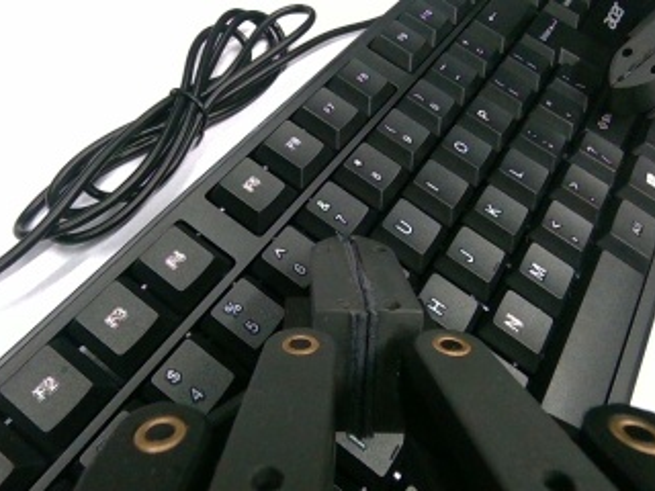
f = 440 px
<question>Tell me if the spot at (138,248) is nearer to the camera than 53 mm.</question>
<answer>No.</answer>
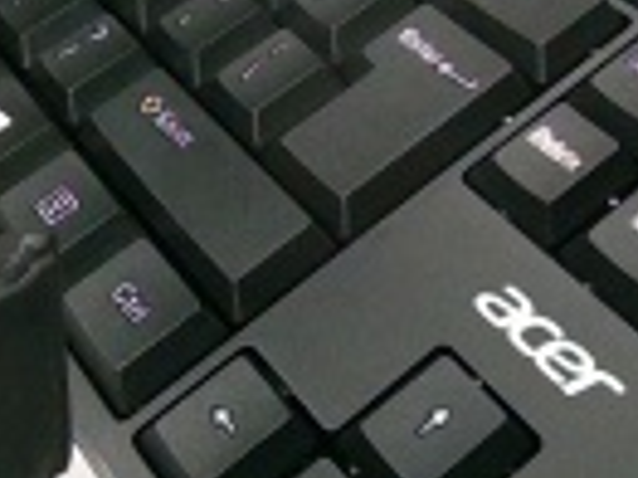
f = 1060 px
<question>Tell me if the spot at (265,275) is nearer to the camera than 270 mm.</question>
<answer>Yes.</answer>
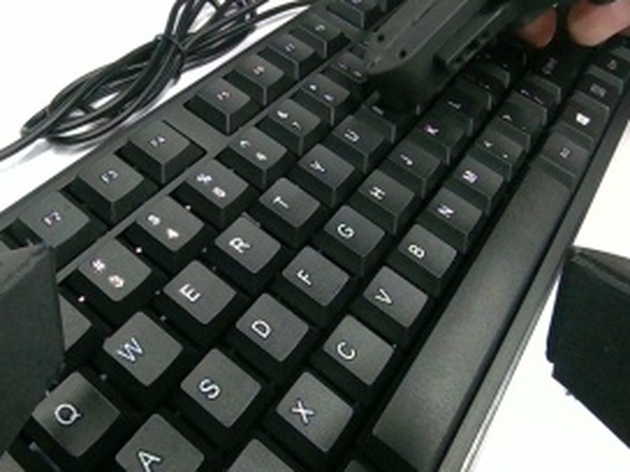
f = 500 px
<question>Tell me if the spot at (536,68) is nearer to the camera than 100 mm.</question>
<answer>No.</answer>
